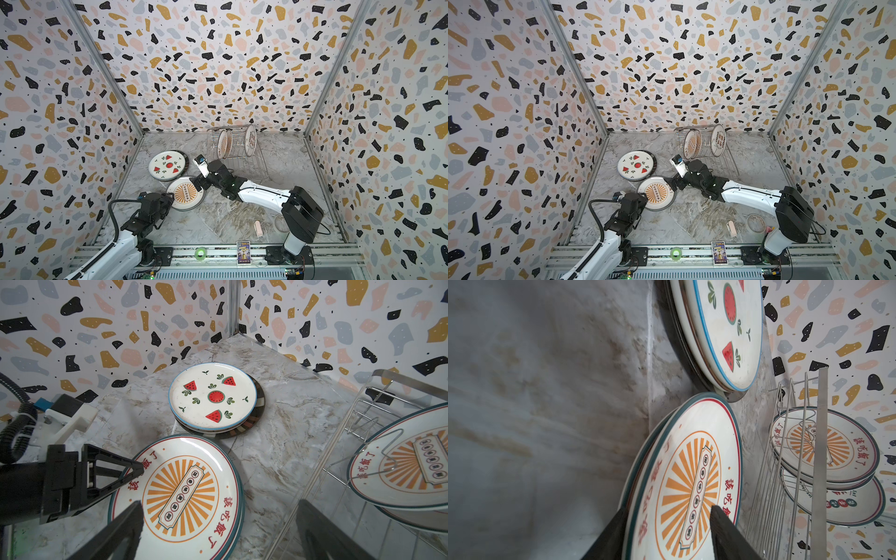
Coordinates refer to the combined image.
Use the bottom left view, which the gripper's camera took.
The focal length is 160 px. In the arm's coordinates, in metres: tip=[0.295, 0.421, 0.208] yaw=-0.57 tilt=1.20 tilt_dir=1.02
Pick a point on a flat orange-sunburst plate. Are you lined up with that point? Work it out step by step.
Flat orange-sunburst plate: pixel (184, 493)
Going straight down, the gripper lands at: (224, 543)
Gap right in the picture ≈ -0.068 m
Gap up in the picture ≈ 0.064 m
Picture right, in the arm's axes = (cos(yaw), sin(yaw)) = (cos(-0.57), sin(-0.57)) = (0.842, -0.540)
Picture up, in the arm's axes = (-sin(yaw), cos(yaw)) = (0.540, 0.842)
Move = gap right * picture right + gap up * picture up = -0.068 * (0.842, -0.540) + 0.064 * (0.540, 0.842) = (-0.023, 0.091) m
New position = tip + move = (0.295, 0.421) + (-0.023, 0.091) = (0.272, 0.512) m
Distance to move = sqrt((-0.023)^2 + 0.091^2) = 0.094 m
Lined up (within 0.02 m)? 0.094 >= 0.02, so no
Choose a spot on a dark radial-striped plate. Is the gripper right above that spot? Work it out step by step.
Dark radial-striped plate: pixel (260, 404)
Going straight down, the gripper lands at: (224, 543)
Gap right in the picture ≈ 0.084 m
Gap up in the picture ≈ 0.244 m
Picture right, in the arm's axes = (cos(yaw), sin(yaw)) = (cos(-0.57), sin(-0.57)) = (0.842, -0.540)
Picture up, in the arm's axes = (-sin(yaw), cos(yaw)) = (0.540, 0.842)
Move = gap right * picture right + gap up * picture up = 0.084 * (0.842, -0.540) + 0.244 * (0.540, 0.842) = (0.202, 0.160) m
New position = tip + move = (0.295, 0.421) + (0.202, 0.160) = (0.497, 0.581) m
Distance to move = sqrt(0.202^2 + 0.160^2) = 0.258 m
Lined up (within 0.02 m)? 0.258 >= 0.02, so no
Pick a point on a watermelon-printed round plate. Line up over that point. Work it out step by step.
Watermelon-printed round plate: pixel (213, 396)
Going straight down, the gripper lands at: (224, 543)
Gap right in the picture ≈ -0.027 m
Gap up in the picture ≈ 0.262 m
Picture right, in the arm's axes = (cos(yaw), sin(yaw)) = (cos(-0.57), sin(-0.57)) = (0.842, -0.540)
Picture up, in the arm's axes = (-sin(yaw), cos(yaw)) = (0.540, 0.842)
Move = gap right * picture right + gap up * picture up = -0.027 * (0.842, -0.540) + 0.262 * (0.540, 0.842) = (0.119, 0.235) m
New position = tip + move = (0.295, 0.421) + (0.119, 0.235) = (0.414, 0.656) m
Distance to move = sqrt(0.119^2 + 0.235^2) = 0.263 m
Lined up already (within 0.02 m)? 0.263 >= 0.02, so no
